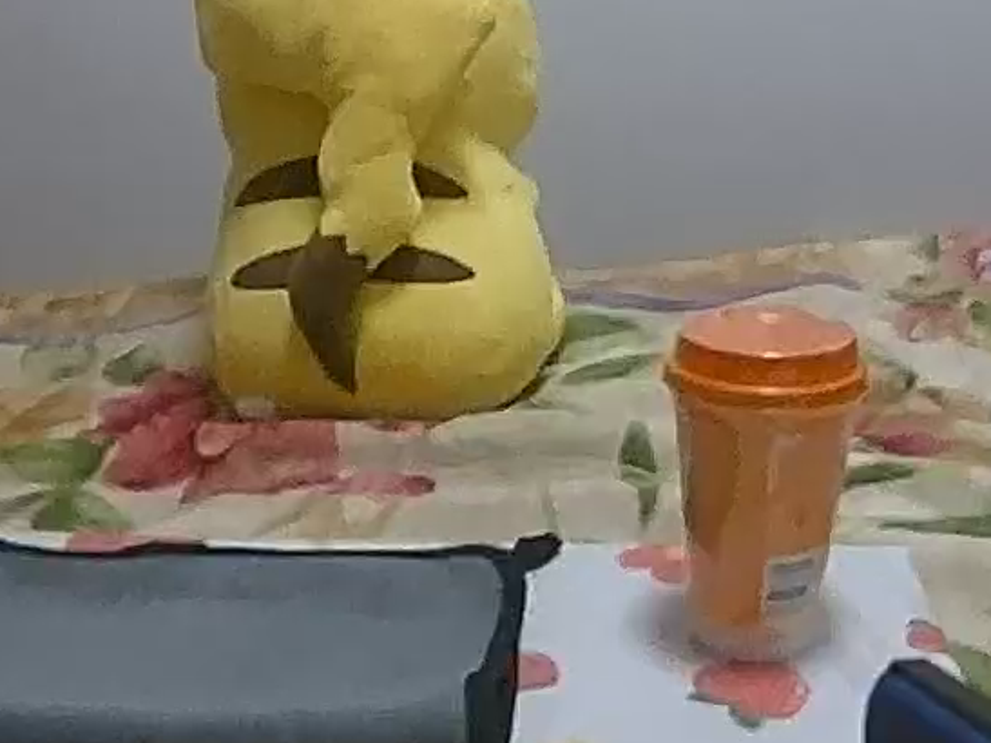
- Suppose the picture is mirrored top-to-bottom. Is the yellow plush toy then to the left or right of the orange-lidded jar?
- Left.
- Someone ordered these by distance from the lens, farthest first: the orange-lidded jar, then the yellow plush toy. Is that correct or wrong?
- Wrong.
- If this were one lens of a stereo pair, which would show the larger disparity between left and right images: the orange-lidded jar or the yellow plush toy?
- The orange-lidded jar.
- Would a leftward swipe starting at the yellow plush toy, as seen by the camera, head toward the orange-lidded jar?
- No.
- If you crop this photo from the top edge downward, is the yellow plush toy the last of the two to be cut away, compared with the orange-lidded jar?
- No.
